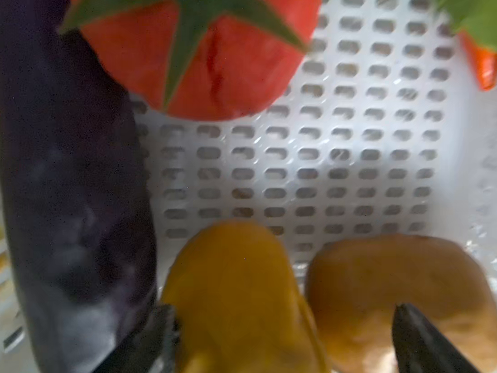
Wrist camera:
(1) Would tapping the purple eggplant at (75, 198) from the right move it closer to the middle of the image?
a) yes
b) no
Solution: b
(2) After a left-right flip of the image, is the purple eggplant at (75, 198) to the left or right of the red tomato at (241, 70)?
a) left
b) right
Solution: b
